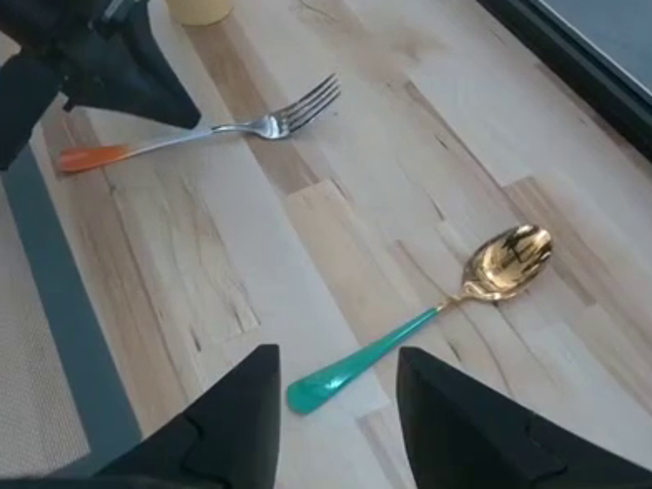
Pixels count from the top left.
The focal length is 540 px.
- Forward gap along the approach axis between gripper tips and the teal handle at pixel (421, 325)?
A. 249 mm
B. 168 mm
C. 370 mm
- B.
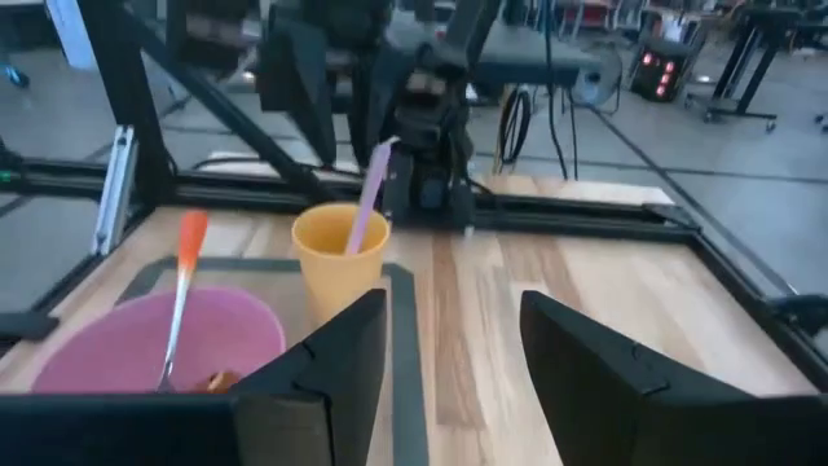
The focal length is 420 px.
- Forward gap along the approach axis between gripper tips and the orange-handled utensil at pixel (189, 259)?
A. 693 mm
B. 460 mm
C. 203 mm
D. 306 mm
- C.
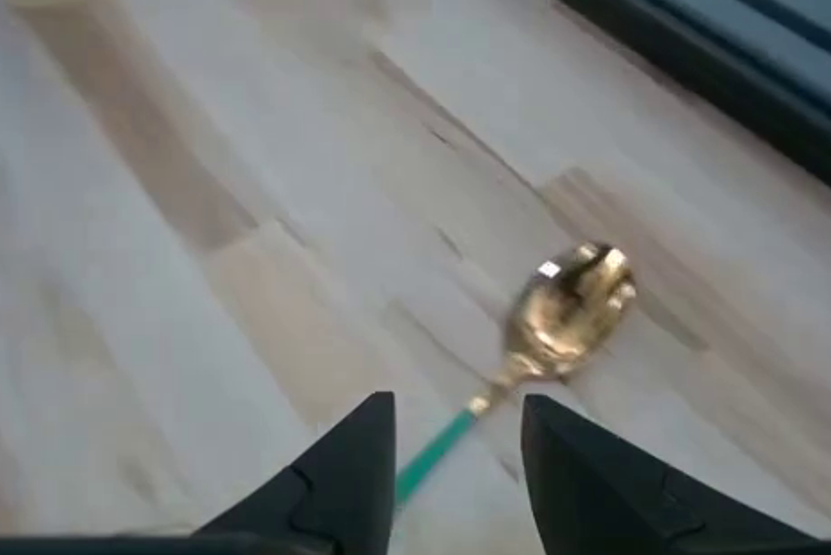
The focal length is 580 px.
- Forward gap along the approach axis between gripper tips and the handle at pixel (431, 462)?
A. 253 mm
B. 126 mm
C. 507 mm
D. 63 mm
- D.
